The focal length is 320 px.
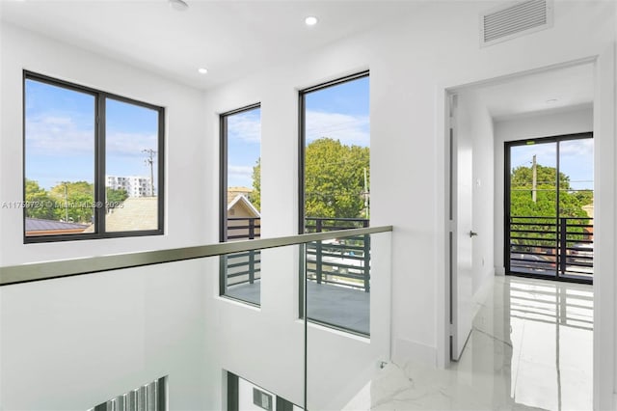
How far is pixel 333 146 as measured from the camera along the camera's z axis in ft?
10.6

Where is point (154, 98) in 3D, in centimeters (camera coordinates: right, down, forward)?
(-184, -127, 378)

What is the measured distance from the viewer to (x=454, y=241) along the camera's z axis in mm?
2406

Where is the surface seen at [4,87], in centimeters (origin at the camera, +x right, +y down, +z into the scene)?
(-259, -101, 270)

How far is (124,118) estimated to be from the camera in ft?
12.0

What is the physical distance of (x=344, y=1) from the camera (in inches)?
95.2

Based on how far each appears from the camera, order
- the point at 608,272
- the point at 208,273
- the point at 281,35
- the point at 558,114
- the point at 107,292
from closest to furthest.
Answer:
the point at 107,292
the point at 208,273
the point at 608,272
the point at 281,35
the point at 558,114

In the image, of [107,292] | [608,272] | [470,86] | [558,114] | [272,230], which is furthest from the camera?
[558,114]

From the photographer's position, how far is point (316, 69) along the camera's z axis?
10.3 feet

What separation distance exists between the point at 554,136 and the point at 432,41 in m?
3.84

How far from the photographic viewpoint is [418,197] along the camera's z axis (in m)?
2.43

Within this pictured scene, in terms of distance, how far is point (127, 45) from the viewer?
10.2 feet

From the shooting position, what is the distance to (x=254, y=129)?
399 cm

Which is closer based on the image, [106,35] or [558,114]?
[106,35]

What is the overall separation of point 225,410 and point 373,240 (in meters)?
1.41

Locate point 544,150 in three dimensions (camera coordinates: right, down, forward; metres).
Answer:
(3.76, -0.87, 5.05)

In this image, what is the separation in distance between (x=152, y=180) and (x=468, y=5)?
3.67 m

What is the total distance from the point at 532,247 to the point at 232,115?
5108 mm

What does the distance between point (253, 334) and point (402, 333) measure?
1431 mm

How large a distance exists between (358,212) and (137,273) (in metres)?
2.28

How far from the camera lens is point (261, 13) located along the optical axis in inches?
102

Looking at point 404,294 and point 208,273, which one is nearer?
point 208,273

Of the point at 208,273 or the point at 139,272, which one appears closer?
the point at 139,272
